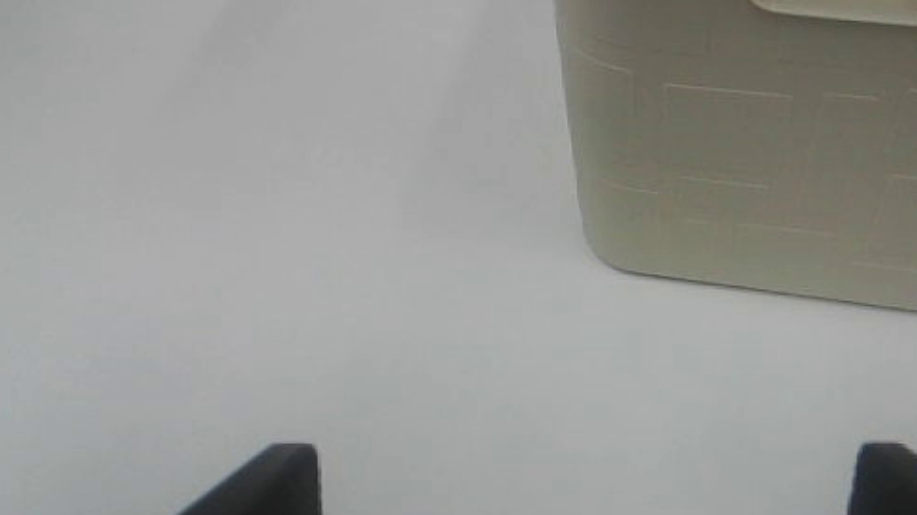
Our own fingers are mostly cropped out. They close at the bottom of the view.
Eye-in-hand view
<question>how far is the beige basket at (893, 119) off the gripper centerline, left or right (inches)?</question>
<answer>4.6 inches right</answer>
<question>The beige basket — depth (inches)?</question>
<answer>13.3 inches</answer>
